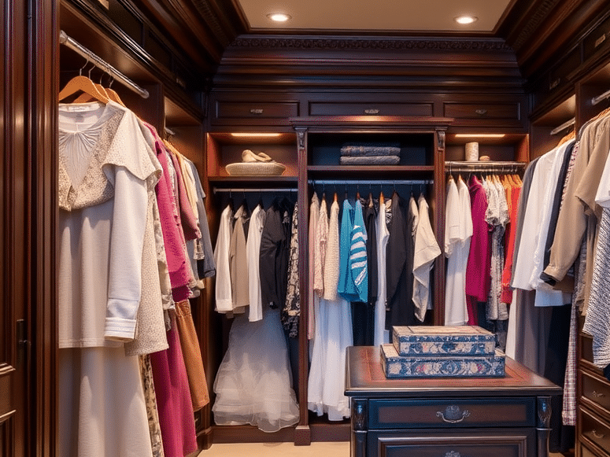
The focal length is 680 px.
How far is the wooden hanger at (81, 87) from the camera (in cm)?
276.8
